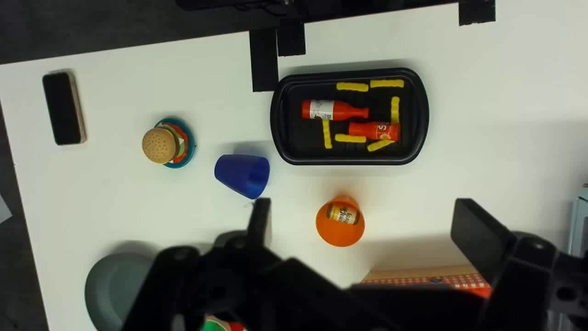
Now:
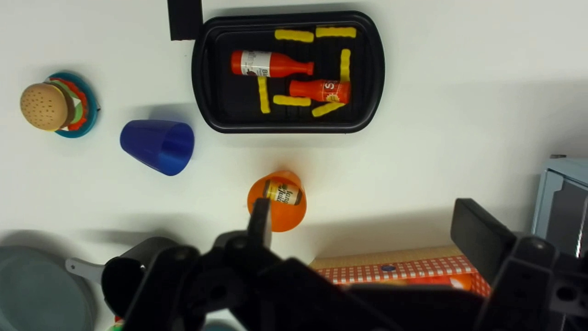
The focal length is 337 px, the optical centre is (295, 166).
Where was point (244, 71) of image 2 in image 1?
[312, 116]
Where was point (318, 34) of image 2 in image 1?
[372, 85]
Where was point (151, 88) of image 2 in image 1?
[237, 129]
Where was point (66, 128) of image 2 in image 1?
[172, 161]
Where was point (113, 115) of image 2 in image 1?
[206, 150]
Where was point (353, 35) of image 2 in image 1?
[401, 85]
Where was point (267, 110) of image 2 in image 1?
[330, 146]
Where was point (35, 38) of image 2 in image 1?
[151, 93]
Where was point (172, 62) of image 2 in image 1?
[253, 108]
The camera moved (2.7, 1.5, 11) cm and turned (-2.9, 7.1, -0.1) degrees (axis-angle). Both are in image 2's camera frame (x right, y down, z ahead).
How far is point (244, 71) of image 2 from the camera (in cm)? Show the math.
Same point in image 1: (312, 116)
Lens distortion: small
Corrected for the turn = (312, 116) rotated by (2.9, -7.1, 0.1) degrees = (270, 98)
Shift in y = 98 - 71 = 27 px
Pixels from centre = 98 - 166 = -68 px
Depth = (focal length × move down - pixels from centre × move ahead) / shift = (337 × 1.5 - (-68) × 11) / 27 = (505.5 - (-748)) / 27 = 1253.5 / 27 = 46.4 cm
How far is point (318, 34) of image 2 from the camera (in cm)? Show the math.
Same point in image 1: (372, 85)
Lens distortion: small
Corrected for the turn = (372, 85) rotated by (2.9, -7.1, 0.1) degrees = (330, 69)
Shift in y = 69 - 34 = 35 px
Pixels from centre = 69 - 166 = -97 px
Depth = (focal length × move down - pixels from centre × move ahead) / shift = (337 × 1.5 - (-97) × 11) / 35 = (505.5 - (-1067)) / 35 = 1572.5 / 35 = 44.9 cm
